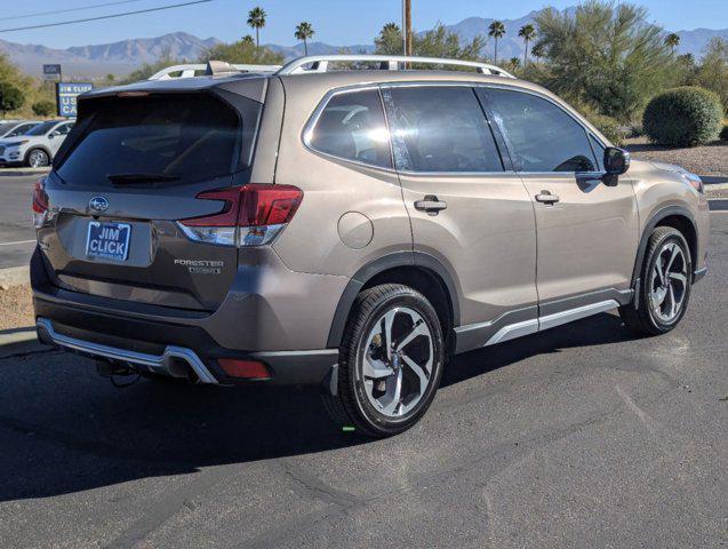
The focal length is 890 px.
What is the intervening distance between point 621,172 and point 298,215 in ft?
9.13

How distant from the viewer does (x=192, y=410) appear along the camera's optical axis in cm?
515

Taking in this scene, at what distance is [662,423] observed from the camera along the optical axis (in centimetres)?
486

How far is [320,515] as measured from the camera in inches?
150

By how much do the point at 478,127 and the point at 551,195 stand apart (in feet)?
2.15

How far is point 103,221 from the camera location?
14.4ft

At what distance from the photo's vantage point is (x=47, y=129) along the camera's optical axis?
3122 cm

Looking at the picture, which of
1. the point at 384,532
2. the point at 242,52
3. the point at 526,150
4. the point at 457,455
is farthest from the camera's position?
the point at 242,52

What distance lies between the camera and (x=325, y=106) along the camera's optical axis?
4.46m

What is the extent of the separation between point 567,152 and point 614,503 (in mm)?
2695

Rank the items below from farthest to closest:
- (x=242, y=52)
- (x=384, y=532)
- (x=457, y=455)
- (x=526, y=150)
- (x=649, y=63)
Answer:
(x=242, y=52) > (x=649, y=63) > (x=526, y=150) > (x=457, y=455) > (x=384, y=532)

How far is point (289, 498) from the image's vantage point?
3.98 m

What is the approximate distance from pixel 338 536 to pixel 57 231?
7.33 feet

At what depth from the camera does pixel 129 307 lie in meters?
4.29

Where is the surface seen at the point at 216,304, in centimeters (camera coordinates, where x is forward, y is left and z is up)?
(405, 67, -14)

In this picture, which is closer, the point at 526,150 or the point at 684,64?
the point at 526,150

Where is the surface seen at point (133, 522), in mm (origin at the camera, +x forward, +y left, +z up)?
(3748, 973, -1043)

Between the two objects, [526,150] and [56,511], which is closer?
[56,511]

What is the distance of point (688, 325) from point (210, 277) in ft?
14.5

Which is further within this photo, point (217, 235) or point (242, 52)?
point (242, 52)

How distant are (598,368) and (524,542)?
2.57 m

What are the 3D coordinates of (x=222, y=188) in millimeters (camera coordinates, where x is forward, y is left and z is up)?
(4047, 645, 393)

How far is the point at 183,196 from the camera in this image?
411 centimetres
